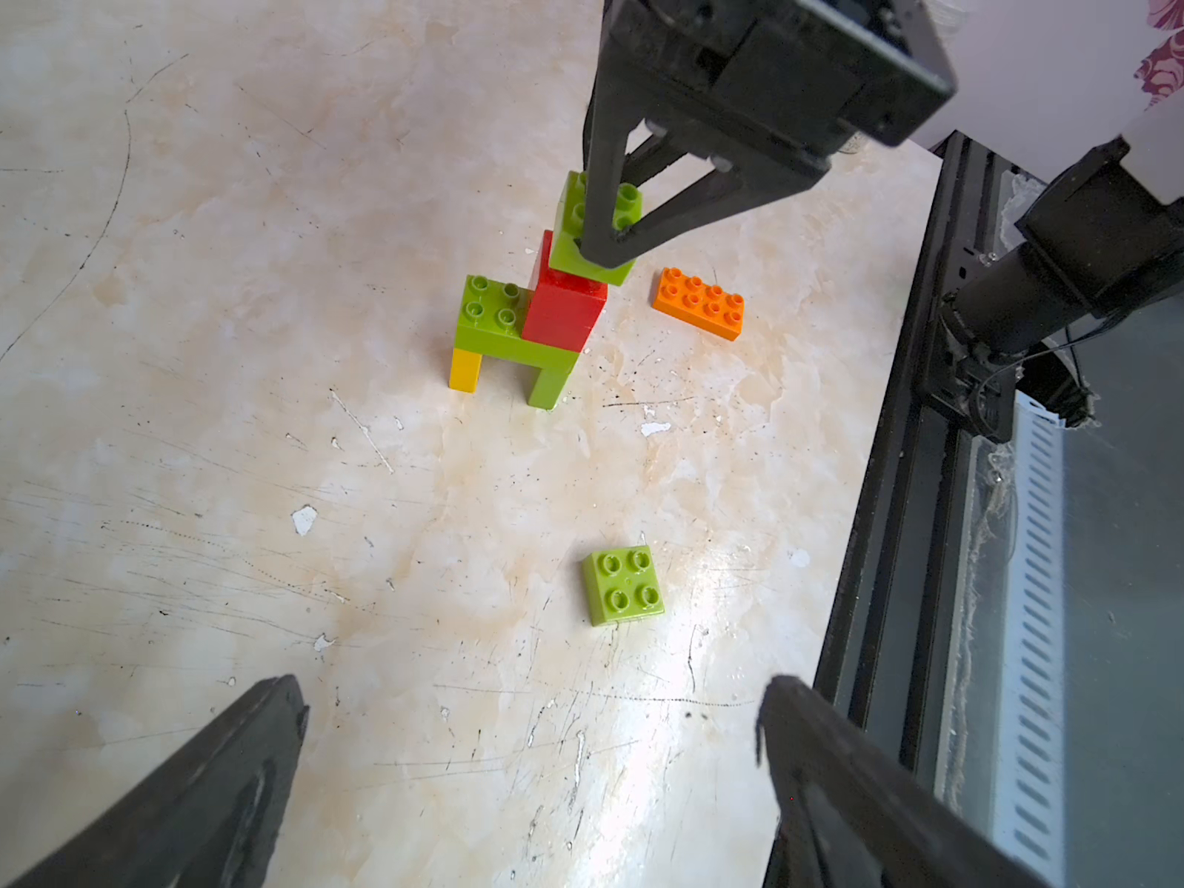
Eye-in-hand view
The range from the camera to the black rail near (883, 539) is 30.8 cm.
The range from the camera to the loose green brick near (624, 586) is 24.2 cm.
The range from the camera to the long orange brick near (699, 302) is 34.5 cm.
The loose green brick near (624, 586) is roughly 3.6 cm across.
